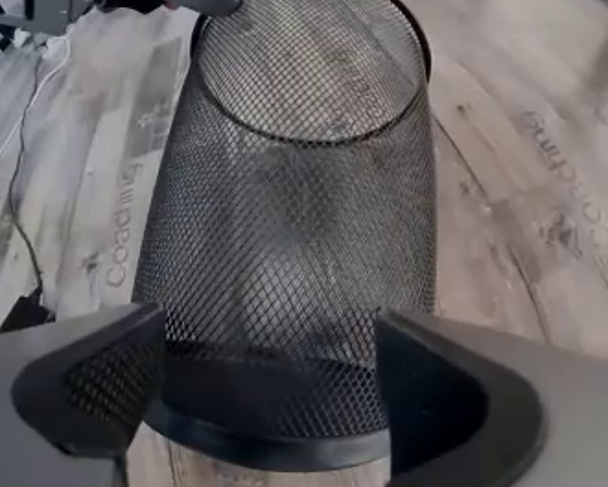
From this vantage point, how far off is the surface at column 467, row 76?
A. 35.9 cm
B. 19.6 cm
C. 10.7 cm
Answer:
A. 35.9 cm
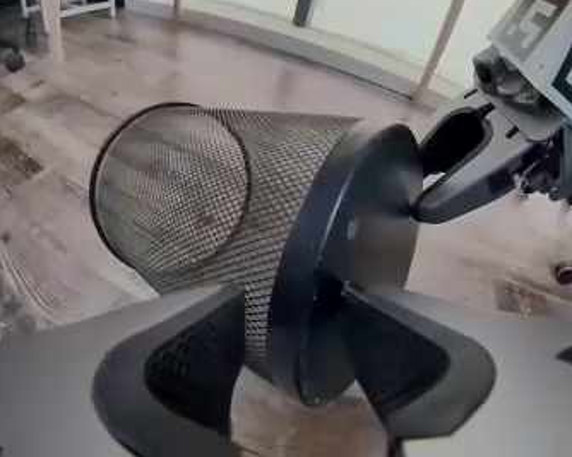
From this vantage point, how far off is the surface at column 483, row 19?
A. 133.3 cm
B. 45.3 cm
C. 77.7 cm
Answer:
C. 77.7 cm
